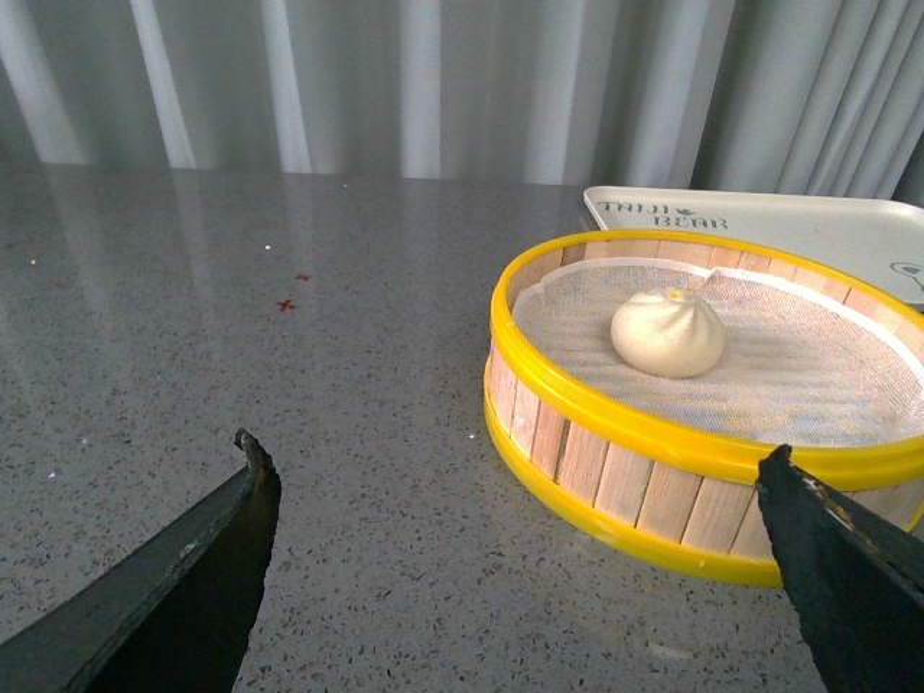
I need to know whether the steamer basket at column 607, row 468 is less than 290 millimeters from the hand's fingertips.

yes

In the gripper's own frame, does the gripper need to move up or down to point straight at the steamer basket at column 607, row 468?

down

